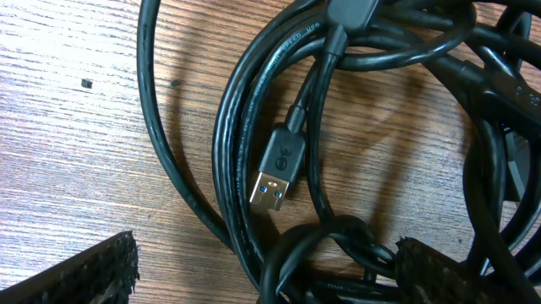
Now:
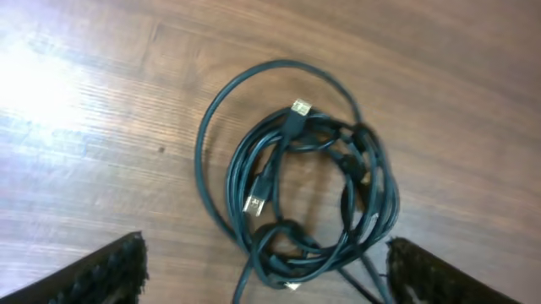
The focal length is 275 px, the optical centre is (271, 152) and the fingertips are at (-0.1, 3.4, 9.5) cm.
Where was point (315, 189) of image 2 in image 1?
[397, 153]
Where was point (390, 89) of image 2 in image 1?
out of view
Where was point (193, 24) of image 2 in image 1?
out of view
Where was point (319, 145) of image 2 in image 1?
[415, 53]
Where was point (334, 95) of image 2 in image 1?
out of view
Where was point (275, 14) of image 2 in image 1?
out of view
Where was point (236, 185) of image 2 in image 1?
[230, 150]
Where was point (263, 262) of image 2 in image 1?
[290, 301]
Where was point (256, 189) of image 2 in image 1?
[273, 157]
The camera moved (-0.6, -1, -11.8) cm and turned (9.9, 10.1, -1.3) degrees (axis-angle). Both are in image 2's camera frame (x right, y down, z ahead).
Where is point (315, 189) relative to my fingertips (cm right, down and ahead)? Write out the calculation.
Same point in image 1: (397, 153)
Lens distortion: small
Corrected for the turn = (397, 153) rotated by (-9.9, -10.1, 1.3) degrees = (343, 202)
Shift in x = 343 - 315 = 28 px
Pixels from centre = 343 - 271 = 72 px
Depth = (focal length × move right - pixels from centre × move ahead) / shift = (275 × (-0.6) - 72 × (-11.8)) / 28 = (-165 - (-849.6)) / 28 = 684.6 / 28 = 24.4 cm
Right of the camera = (x - centre x) × depth / focal length = (315 - 271) × 24.4 / 275 = 3.9 cm
Down from the camera = (y - centre y) × depth / focal length = (189 - 152) × 24.4 / 275 = 3.3 cm
From the fingertips = (right, down, depth) - fingertips = (3.9, 3.3, 24.4) - (-0.1, 3.4, 9.5) = (4.0, -0.1, 14.9) cm
Between the fingers? no
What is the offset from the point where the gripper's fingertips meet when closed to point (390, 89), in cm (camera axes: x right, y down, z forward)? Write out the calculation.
Same point in image 1: out of view, so can't triangulate
Depth by eye ≈ 27.4 cm
Right of the camera = (x - centre x) × depth / focal length = (390 - 271) × 27.4 / 275 = 11.9 cm
Down from the camera = (y - centre y) × depth / focal length = (89 - 152) × 27.4 / 275 = -6.3 cm
From the fingertips = (right, down, depth) - fingertips = (11.9, -6.3, 27.4) - (-0.1, 3.4, 9.5) = (12.0, -9.7, 17.9) cm
Between the fingers? no
